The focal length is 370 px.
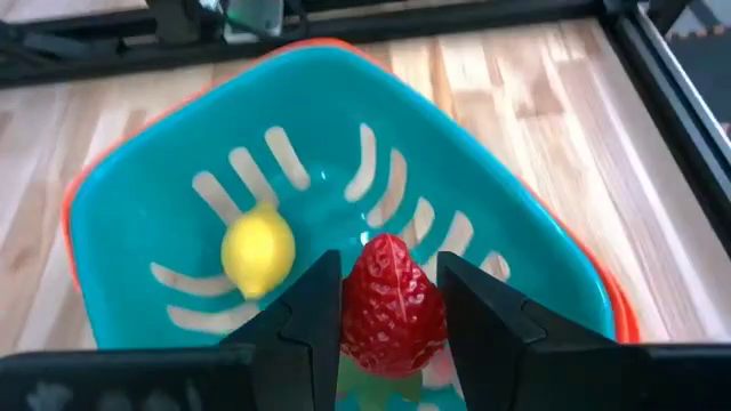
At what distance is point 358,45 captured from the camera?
1.114 feet

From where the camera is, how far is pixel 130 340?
138mm

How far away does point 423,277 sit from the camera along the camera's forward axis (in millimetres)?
98

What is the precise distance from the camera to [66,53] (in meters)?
0.34

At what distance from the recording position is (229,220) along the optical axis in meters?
0.26

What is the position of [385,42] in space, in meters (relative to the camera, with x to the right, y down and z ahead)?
(0.018, -0.148, 0.339)

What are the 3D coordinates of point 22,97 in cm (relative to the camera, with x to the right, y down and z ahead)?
(-32.8, -10.2, 35.1)

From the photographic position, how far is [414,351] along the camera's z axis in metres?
0.09

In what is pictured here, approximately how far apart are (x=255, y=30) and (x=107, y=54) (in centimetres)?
14.5

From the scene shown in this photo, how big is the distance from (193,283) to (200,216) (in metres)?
0.04

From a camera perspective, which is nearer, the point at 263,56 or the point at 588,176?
the point at 588,176

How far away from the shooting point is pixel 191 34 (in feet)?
1.06

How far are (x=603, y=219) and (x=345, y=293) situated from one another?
0.712ft

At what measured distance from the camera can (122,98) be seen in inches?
13.30

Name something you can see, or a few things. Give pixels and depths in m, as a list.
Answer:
- red strawberry [388,308]: 0.092 m
- yellow lemon [257,251]: 0.213 m

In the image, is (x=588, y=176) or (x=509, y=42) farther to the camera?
(x=509, y=42)

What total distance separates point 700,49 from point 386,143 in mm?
1829
